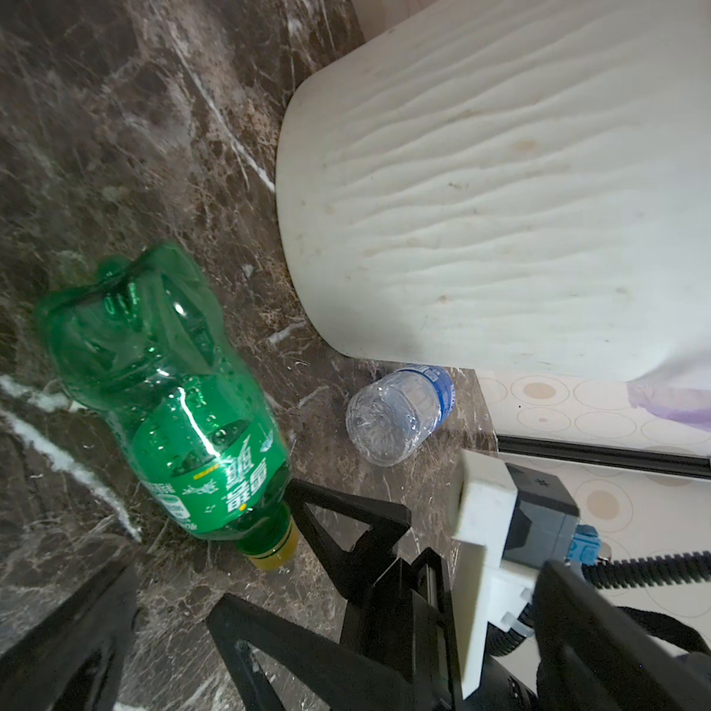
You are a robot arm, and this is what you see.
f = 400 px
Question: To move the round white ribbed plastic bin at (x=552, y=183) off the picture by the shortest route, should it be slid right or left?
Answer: right

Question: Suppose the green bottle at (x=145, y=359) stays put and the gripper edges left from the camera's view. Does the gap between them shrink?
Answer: yes

